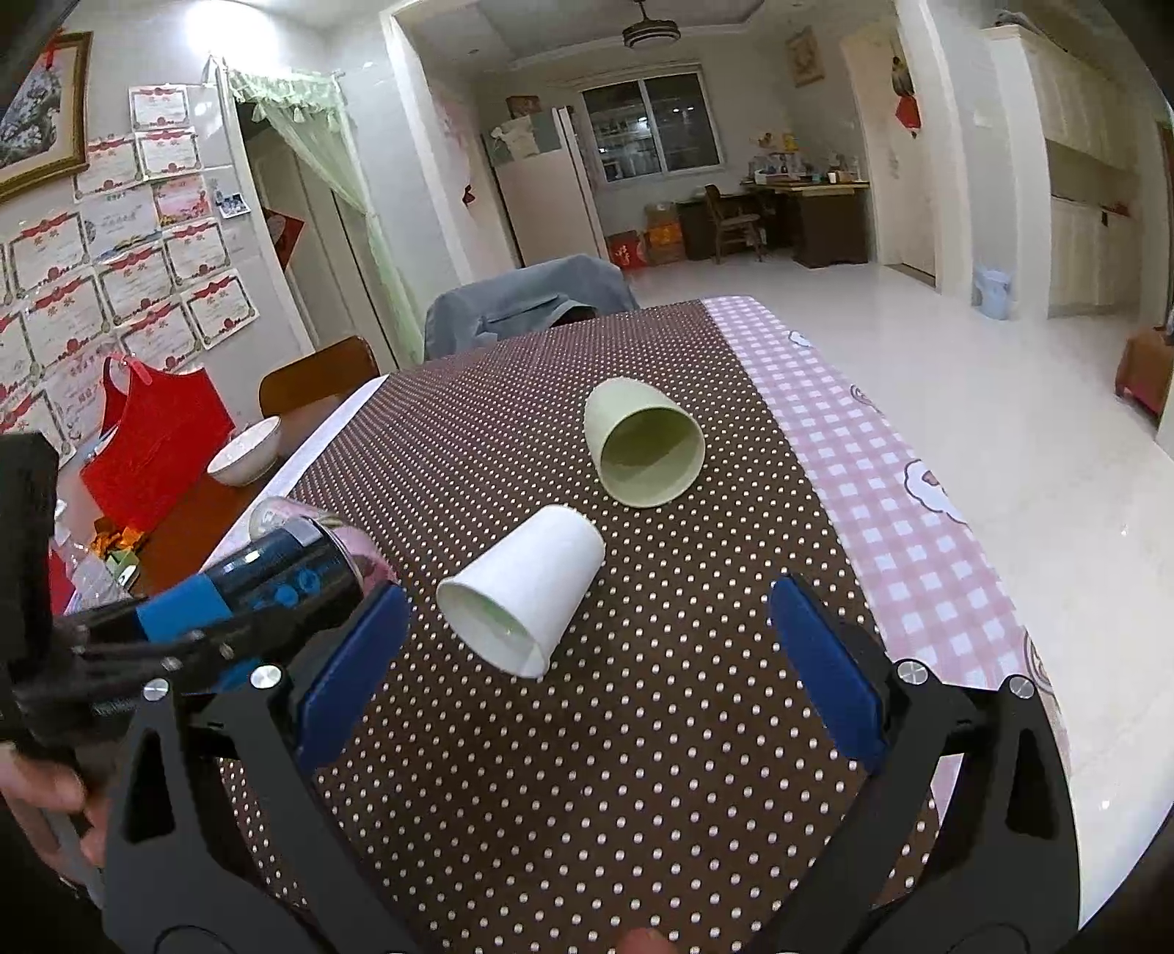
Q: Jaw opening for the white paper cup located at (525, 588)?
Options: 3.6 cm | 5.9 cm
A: 5.9 cm
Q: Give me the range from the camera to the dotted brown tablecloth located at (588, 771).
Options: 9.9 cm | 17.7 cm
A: 17.7 cm
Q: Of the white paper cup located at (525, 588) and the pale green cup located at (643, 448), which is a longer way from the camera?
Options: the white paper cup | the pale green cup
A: the pale green cup
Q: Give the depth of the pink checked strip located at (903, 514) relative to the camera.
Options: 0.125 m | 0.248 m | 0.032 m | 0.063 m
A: 0.248 m
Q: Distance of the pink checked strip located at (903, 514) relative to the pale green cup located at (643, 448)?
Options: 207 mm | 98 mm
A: 207 mm
